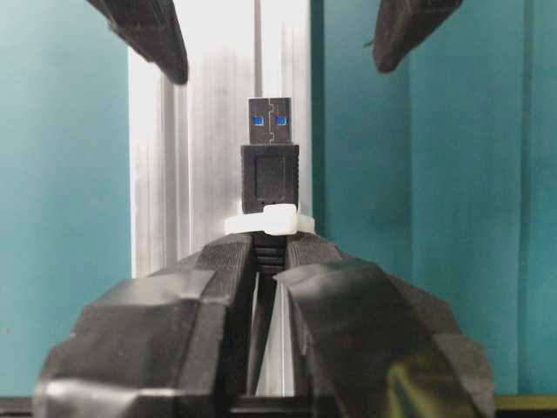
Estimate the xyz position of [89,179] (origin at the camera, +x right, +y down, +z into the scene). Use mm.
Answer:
(-69, -14, 209)

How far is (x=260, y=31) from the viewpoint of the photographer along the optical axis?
0.677 feet

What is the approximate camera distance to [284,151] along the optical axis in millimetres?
148

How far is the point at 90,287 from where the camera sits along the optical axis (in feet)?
0.689

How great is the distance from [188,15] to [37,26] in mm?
55

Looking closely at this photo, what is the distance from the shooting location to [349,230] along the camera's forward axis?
8.62 inches

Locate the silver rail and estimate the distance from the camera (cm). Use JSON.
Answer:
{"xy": [210, 104], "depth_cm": 20.5}

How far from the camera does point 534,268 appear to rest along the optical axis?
0.749ft

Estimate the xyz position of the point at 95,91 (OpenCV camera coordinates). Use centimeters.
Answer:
(-6.6, -4.6, 20.8)

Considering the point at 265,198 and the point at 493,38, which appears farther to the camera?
the point at 493,38

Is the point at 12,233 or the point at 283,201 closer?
the point at 283,201

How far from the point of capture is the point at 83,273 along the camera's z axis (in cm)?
21.0

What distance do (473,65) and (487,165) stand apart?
0.131 ft

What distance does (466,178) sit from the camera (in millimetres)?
223

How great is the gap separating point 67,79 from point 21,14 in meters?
0.028

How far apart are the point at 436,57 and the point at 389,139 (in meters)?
0.037

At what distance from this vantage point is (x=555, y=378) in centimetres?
23.0

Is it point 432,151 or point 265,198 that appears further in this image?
point 432,151

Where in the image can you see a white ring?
[271,220]
